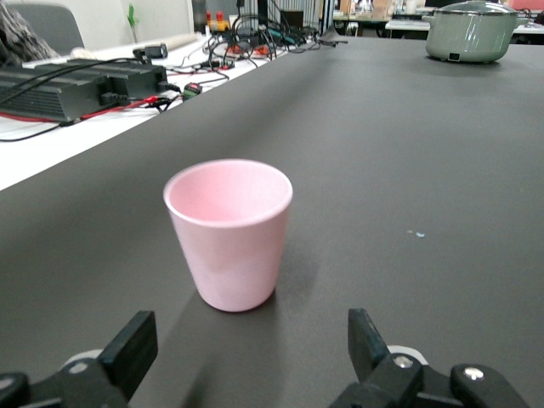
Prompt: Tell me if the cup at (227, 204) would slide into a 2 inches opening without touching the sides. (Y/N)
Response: N

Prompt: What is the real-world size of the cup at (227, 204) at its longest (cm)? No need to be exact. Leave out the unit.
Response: 10

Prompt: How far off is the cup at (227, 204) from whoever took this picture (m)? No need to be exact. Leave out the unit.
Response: 0.24

